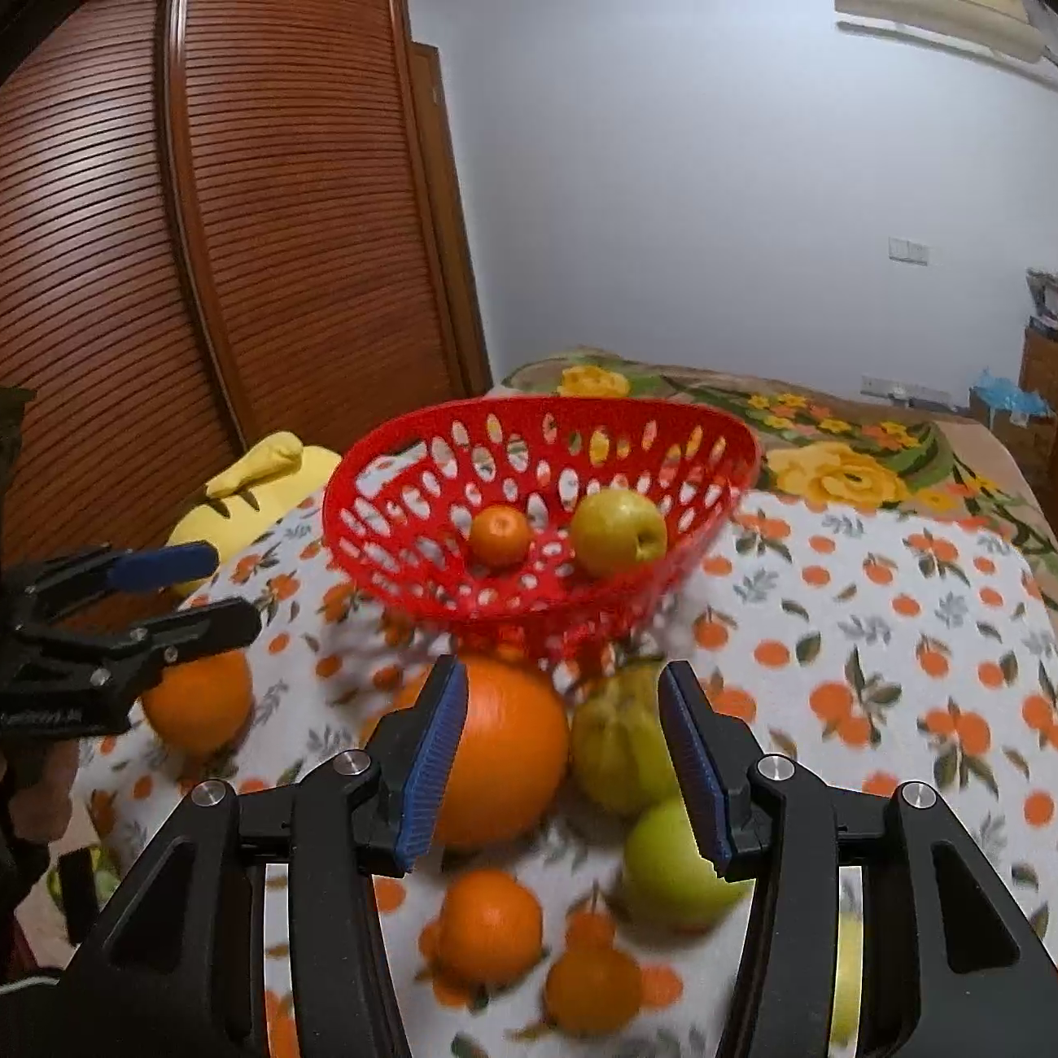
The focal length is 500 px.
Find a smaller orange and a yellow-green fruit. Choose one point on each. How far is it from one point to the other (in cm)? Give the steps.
Smaller orange: at (500, 534), depth ≈ 33.8 cm
Yellow-green fruit: at (622, 766), depth ≈ 16.6 cm
Difference in the image plane ≈ 10.6 cm
Depth difference = 33.8 - 16.6 = 17.2 cm
Straight-line distance = √(difference in the image plane² + depth difference²) = √(10.6² + 17.2²) = 20.2 cm
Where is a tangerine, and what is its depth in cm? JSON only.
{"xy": [509, 762], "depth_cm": 16.6}
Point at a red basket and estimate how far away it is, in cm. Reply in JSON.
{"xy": [419, 519], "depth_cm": 33.2}
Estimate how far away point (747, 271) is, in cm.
173.7
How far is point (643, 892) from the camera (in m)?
0.14
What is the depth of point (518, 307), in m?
2.25
